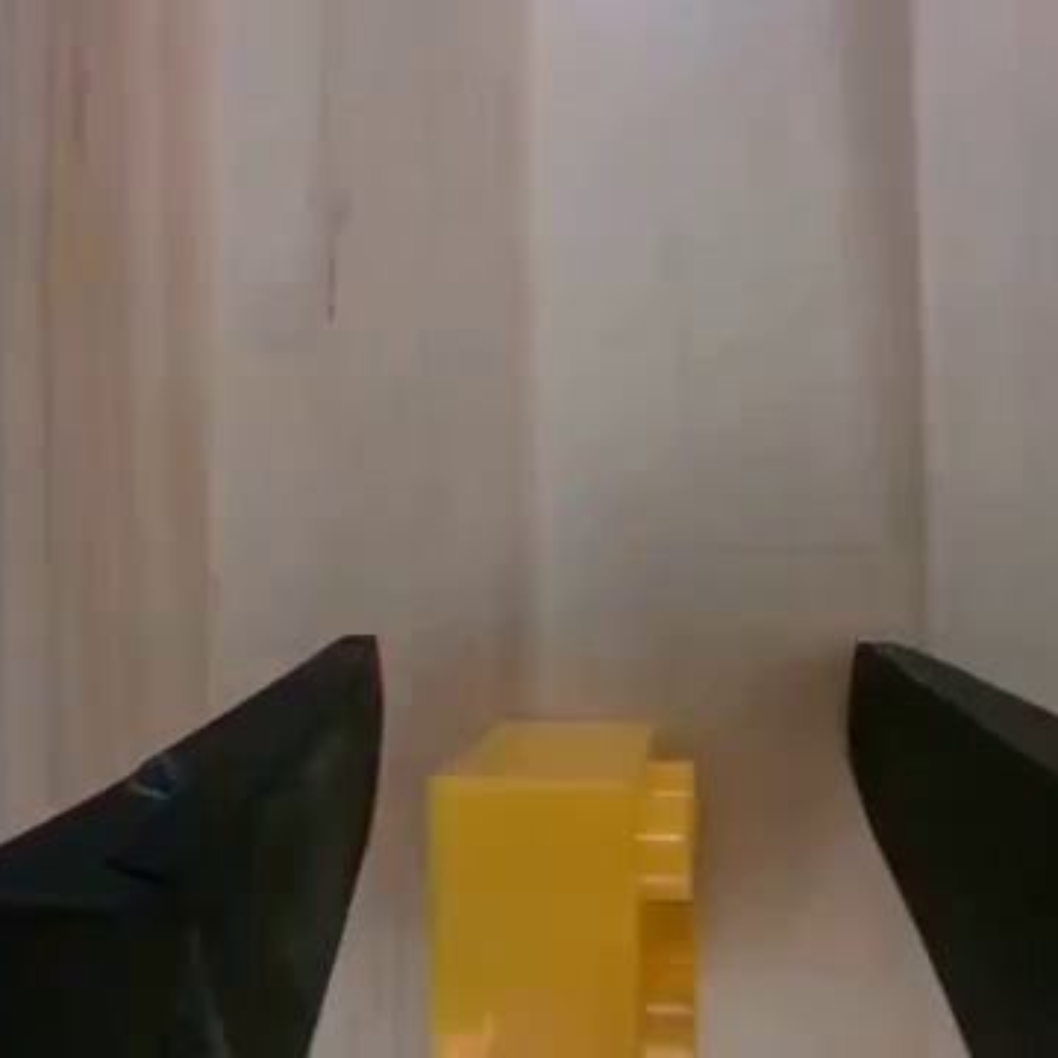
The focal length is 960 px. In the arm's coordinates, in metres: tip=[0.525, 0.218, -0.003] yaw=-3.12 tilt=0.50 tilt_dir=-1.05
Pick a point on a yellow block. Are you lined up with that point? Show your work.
Yellow block: at (562, 812)
Spot straight below the gripper: (643, 686)
Gap right in the picture: about -0.001 m
Gap up in the picture: about -0.007 m
Picture right, in the arm's axes = (cos(yaw), sin(yaw)) = (cos(-3.12), sin(-3.12)) = (-1.000, -0.022)
Picture up, in the arm's axes = (-sin(yaw), cos(yaw)) = (0.022, -1.000)
Move = gap right * picture right + gap up * picture up = -0.001 * (-1.000, -0.022) + (-0.007) * (0.022, -1.000) = (0.001, 0.007) m
Goal = tip + move = (0.525, 0.218) + (0.001, 0.007) = (0.526, 0.225) m
Length of the move = sqrt(0.001^2 + 0.007^2) = 0.007 m
Lined up (within 0.02 m)? 0.007 < 0.02, so yes
